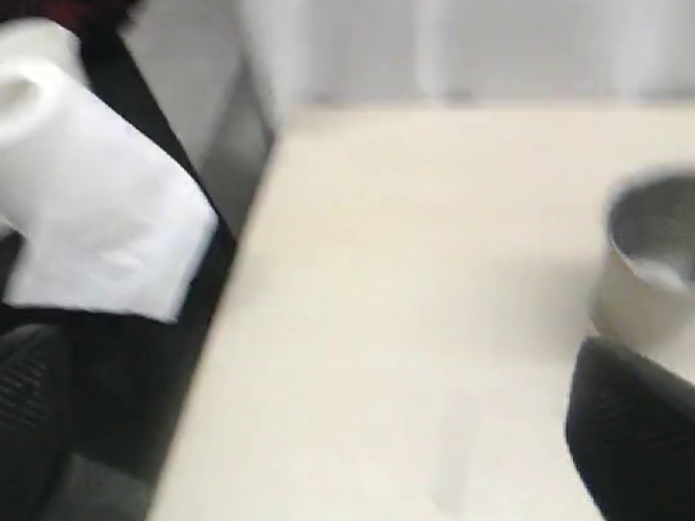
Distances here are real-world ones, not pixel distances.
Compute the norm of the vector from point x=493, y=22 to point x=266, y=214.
That's roughly 242 mm.
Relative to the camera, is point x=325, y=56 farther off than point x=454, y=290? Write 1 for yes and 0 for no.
1
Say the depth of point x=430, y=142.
About 542 mm from the camera.
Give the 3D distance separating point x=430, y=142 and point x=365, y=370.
Just about 212 mm.
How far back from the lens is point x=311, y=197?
Estimated at 531 mm.
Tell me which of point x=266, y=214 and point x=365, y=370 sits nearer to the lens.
It's point x=365, y=370.
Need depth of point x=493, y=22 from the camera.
It's about 504 mm away.
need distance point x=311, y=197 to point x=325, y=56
That's roughly 130 mm.
